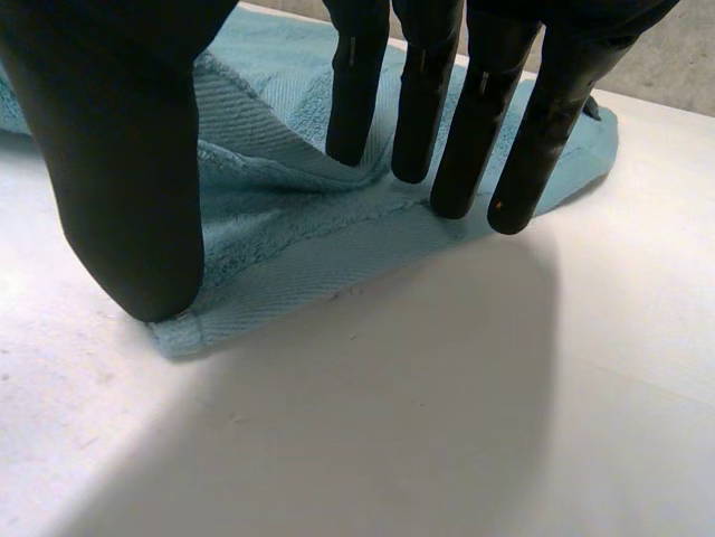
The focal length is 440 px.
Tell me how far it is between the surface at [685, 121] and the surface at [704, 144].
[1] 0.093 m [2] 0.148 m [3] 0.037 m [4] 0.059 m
4
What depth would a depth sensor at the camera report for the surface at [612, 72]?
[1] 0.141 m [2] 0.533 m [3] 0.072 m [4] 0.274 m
2
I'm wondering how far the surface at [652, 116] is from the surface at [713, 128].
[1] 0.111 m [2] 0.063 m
2
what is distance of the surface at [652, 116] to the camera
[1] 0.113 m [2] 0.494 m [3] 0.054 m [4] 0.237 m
2
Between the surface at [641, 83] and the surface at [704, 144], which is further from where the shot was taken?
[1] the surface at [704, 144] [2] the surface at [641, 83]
2
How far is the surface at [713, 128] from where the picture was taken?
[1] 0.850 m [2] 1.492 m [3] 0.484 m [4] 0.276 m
3
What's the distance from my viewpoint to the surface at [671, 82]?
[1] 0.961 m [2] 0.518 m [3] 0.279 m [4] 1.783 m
2
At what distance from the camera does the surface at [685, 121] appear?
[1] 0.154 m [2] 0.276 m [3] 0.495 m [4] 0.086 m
3
